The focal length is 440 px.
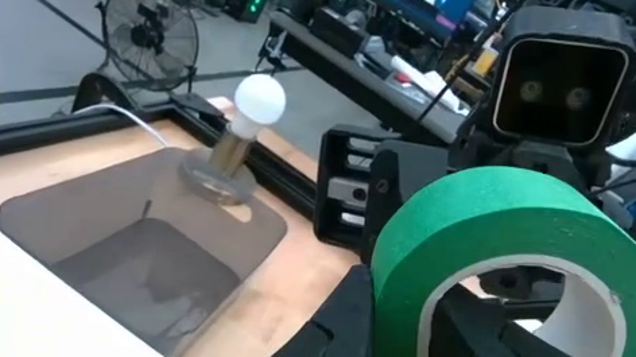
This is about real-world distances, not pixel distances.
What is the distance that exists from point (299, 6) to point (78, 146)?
0.604m

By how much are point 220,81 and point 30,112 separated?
1427 millimetres

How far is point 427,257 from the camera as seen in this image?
0.081m

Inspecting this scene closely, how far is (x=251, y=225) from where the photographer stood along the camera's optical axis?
0.416 meters

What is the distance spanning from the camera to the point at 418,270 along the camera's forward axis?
0.082 m

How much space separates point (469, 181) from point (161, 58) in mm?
2567

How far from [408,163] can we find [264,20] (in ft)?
16.641

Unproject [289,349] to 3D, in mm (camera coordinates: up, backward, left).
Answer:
(-26, -65, 4)

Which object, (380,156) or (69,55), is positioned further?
(69,55)

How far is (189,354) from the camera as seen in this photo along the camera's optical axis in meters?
0.345

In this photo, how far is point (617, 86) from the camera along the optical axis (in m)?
0.162

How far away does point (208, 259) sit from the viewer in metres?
0.434

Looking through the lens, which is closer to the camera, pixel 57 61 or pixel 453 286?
pixel 453 286

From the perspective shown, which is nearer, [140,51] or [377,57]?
[377,57]

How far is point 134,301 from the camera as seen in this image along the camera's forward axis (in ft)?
1.172

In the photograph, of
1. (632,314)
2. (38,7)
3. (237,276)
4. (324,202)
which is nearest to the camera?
(632,314)

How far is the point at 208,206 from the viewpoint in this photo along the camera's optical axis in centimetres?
43.4

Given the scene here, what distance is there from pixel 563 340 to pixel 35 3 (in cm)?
335.5

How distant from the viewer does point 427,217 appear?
3.40 inches

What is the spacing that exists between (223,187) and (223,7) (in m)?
4.476

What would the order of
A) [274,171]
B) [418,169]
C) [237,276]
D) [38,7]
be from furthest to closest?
1. [38,7]
2. [274,171]
3. [237,276]
4. [418,169]

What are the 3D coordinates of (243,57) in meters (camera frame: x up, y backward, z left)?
(0.997, -3.733, 0.609)

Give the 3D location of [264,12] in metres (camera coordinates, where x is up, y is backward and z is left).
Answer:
(1.765, -4.830, 0.557)
